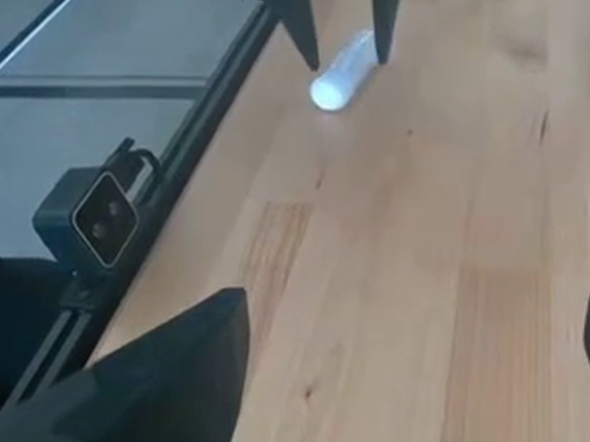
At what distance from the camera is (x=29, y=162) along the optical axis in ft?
6.262

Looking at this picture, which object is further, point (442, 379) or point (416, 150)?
point (416, 150)

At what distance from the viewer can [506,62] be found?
1.489ft

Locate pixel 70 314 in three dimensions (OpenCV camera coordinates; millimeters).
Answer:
(-122, 51, 358)

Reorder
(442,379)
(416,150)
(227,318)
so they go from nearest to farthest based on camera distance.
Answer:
1. (227,318)
2. (442,379)
3. (416,150)

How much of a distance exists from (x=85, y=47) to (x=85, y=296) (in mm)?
2252

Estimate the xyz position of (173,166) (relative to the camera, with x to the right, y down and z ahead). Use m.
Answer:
(-0.081, -0.037, 0.436)

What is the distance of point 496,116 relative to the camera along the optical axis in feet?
1.353

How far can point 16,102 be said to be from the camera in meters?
2.187

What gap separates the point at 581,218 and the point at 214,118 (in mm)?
273

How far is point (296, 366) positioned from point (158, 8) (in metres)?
2.450

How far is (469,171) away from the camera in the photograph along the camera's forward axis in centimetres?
37.9

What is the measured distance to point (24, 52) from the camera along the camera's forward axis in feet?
8.071

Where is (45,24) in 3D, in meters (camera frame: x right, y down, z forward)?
(-0.989, -0.789, 2.614)

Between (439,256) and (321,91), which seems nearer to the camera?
(439,256)

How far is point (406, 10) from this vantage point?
21.25 inches

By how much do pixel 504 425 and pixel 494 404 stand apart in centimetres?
1.1

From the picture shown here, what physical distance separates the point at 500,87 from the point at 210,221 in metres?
0.225

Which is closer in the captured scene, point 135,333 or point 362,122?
point 135,333

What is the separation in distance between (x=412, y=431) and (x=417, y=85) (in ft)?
0.891

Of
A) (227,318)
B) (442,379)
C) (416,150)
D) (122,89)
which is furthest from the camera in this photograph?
(122,89)

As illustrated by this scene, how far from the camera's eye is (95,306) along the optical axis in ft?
1.161

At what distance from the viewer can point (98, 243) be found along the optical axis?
1.158 ft
